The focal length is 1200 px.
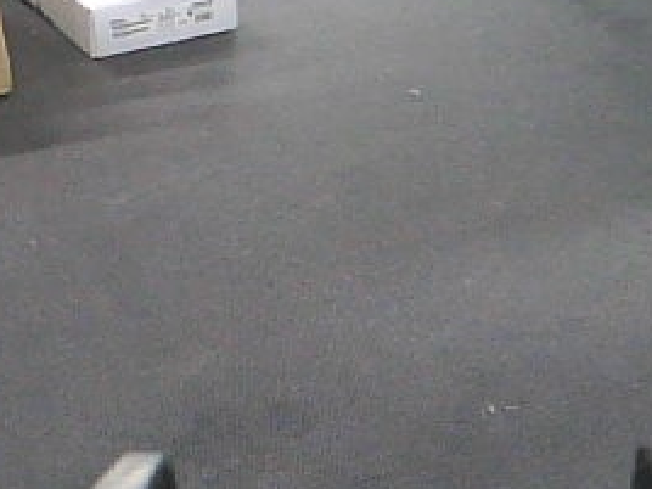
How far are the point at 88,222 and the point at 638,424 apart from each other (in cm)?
38.6

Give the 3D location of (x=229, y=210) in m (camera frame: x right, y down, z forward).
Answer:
(-0.063, -0.022, 0.797)

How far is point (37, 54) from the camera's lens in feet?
3.491

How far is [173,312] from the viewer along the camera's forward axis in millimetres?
689

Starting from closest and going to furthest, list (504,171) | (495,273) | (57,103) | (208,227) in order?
(495,273)
(208,227)
(504,171)
(57,103)

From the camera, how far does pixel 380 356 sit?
639 millimetres

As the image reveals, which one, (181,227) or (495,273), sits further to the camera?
(181,227)

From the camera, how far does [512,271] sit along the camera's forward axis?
0.711 m

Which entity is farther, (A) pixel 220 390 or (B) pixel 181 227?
(B) pixel 181 227

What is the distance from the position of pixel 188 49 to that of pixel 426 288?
1.493ft

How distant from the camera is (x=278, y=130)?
0.909 metres

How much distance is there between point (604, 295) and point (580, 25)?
476mm

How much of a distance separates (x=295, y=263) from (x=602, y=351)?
0.197m

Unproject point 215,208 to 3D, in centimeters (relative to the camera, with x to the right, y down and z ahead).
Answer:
(-7.3, -2.4, 80.2)

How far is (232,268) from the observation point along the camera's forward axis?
72.8 cm

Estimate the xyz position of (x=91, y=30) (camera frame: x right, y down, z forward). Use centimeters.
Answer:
(-20.0, -18.3, 104.1)

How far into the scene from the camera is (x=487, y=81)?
3.216ft

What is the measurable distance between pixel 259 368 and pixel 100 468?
0.102m

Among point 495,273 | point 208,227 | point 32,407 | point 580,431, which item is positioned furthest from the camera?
point 208,227

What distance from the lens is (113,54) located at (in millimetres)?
1058

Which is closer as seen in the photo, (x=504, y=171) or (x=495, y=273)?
(x=495, y=273)

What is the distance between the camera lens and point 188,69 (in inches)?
40.33

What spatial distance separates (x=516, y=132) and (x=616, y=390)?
0.325 meters
